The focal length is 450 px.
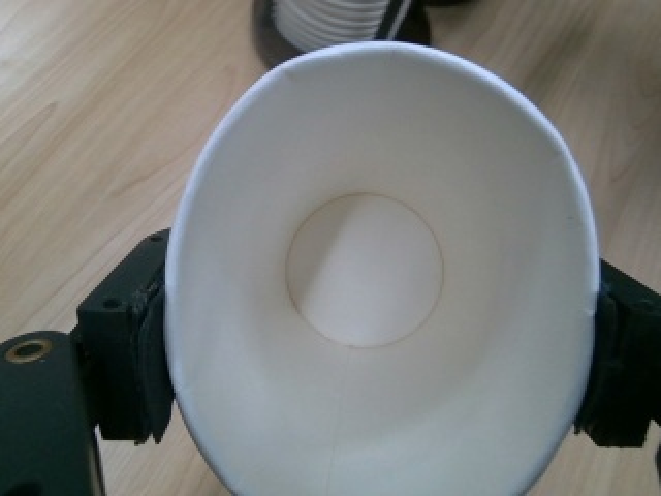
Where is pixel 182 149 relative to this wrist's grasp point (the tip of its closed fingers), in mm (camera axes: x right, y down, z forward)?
(-80, -59, 116)

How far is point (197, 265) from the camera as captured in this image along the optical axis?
0.075 m

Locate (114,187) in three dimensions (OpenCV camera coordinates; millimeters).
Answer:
(-107, -30, 216)

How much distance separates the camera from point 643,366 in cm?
6.9

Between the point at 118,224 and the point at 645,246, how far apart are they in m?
0.285

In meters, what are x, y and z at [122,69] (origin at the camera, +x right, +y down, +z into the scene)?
(-0.114, -0.098, 0.239)

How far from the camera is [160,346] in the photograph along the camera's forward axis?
7.1cm

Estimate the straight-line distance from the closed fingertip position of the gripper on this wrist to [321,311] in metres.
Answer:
0.014

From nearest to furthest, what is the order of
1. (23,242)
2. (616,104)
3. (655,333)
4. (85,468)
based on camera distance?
1. (85,468)
2. (655,333)
3. (23,242)
4. (616,104)

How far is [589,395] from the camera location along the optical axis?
71mm

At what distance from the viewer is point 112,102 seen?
231mm

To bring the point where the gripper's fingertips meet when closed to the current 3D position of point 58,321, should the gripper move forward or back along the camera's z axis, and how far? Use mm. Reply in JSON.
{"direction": "forward", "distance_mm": 77}

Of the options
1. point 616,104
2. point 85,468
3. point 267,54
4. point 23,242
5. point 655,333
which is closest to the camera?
point 85,468

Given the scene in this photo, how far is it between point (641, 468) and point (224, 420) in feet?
0.761

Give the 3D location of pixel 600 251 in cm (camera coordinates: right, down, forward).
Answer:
(14.9, 0.2, 25.6)

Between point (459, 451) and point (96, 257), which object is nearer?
point (459, 451)

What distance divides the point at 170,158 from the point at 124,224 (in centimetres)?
4.2

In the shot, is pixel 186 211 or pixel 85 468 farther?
pixel 186 211

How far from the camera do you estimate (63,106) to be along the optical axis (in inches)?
8.87

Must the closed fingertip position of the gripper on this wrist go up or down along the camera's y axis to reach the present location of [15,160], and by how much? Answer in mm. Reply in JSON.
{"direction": "up", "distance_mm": 51}

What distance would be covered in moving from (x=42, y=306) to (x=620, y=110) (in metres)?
0.349

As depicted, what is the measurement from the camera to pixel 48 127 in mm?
220

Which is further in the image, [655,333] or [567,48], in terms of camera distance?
[567,48]

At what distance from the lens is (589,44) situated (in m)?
0.310

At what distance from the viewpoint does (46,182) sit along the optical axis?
0.690ft

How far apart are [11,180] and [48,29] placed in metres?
0.094
